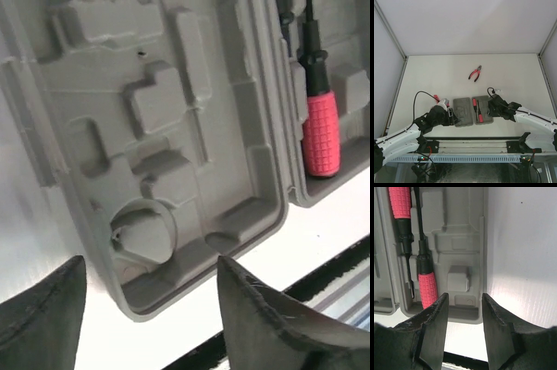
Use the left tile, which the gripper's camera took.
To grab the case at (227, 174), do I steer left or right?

Should be right.

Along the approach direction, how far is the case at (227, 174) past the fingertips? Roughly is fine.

I'd say 7 centimeters.

